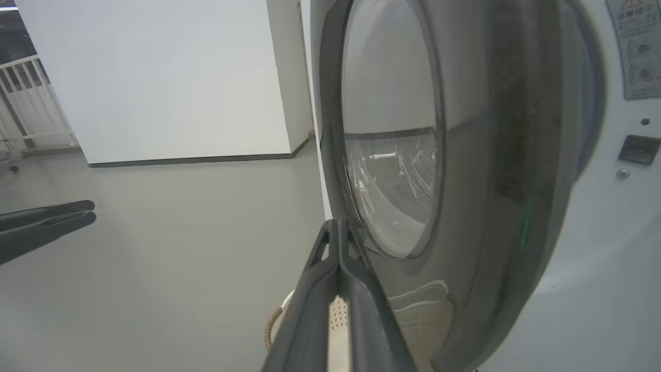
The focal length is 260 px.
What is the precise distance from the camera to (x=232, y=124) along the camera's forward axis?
161.1cm

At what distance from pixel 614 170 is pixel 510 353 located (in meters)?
0.26

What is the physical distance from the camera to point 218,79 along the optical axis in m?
1.51

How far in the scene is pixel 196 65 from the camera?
148.8 centimetres

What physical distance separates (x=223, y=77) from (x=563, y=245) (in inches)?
66.00

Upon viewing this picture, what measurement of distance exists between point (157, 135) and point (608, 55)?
201.4cm

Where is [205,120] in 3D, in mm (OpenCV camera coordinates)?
(-794, -401, 1624)

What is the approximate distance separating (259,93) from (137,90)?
0.80 metres

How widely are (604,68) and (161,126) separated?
1.98 metres

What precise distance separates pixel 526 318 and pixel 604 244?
12.6 cm

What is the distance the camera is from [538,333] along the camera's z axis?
0.28 m

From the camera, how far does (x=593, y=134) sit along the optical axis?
0.680 ft

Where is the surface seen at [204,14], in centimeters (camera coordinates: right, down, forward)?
(-66.5, -90.4, 133.6)

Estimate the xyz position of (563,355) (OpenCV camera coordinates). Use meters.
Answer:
(0.258, 0.190, 0.264)

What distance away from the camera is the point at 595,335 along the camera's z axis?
23.2cm

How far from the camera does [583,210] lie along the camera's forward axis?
0.23m

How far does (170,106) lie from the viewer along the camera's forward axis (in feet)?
5.25

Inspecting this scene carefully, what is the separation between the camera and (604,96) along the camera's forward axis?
0.634ft
